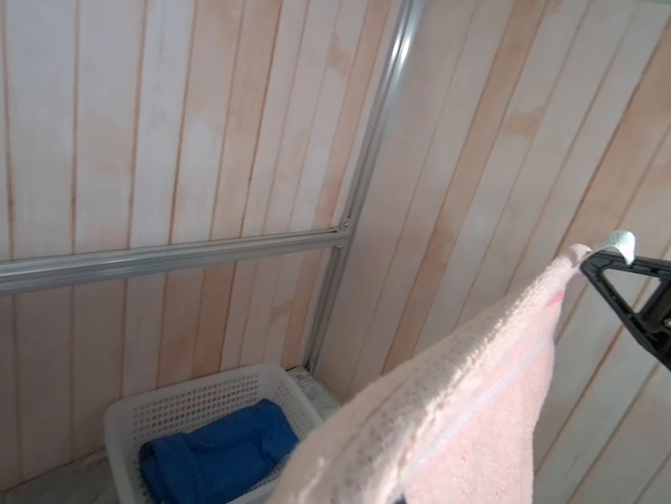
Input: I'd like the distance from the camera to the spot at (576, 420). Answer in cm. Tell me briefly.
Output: The spot at (576, 420) is at a depth of 70.0 cm.
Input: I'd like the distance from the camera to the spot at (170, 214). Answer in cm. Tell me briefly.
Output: The spot at (170, 214) is at a depth of 68.9 cm.
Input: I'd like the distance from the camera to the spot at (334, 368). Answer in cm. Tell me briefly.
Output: The spot at (334, 368) is at a depth of 110.3 cm.
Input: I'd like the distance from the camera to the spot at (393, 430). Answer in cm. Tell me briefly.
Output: The spot at (393, 430) is at a depth of 8.4 cm.
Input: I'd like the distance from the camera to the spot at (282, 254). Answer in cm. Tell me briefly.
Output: The spot at (282, 254) is at a depth of 91.5 cm.
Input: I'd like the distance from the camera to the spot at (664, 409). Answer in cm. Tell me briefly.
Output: The spot at (664, 409) is at a depth of 60.8 cm.
